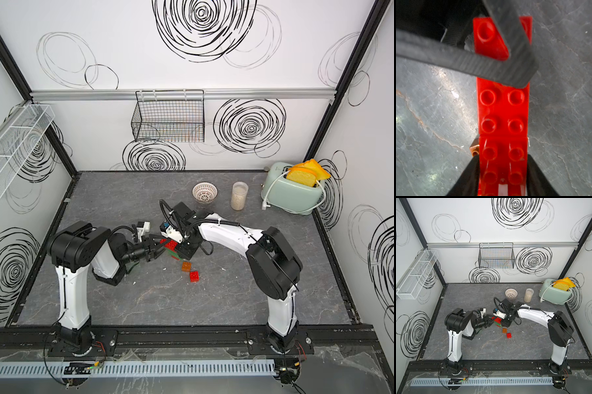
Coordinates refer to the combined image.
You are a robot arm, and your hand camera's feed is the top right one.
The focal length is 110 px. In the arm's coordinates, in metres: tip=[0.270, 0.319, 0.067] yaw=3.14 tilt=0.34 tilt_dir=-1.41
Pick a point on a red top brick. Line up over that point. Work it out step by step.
Red top brick: pixel (502, 109)
Spot straight below the gripper: (503, 160)
Error right in the picture ≈ 0.000 m
Error up in the picture ≈ 0.048 m
Picture right, in the arm's axes = (cos(yaw), sin(yaw)) = (cos(3.14), sin(3.14)) = (-1.000, 0.002)
Picture up, in the arm's axes = (-sin(yaw), cos(yaw)) = (-0.002, -1.000)
Move = error right × picture right + error up × picture up = 0.000 × (-1.000, 0.002) + 0.048 × (-0.002, -1.000) = (0.000, -0.048) m
Goal = tip + move = (0.270, 0.319) + (0.000, -0.048) = (0.270, 0.271) m
Length of the move = √(0.000² + (-0.048)²) = 0.048 m
Already lined up (within 0.02 m)? 0.048 ≥ 0.02, so no
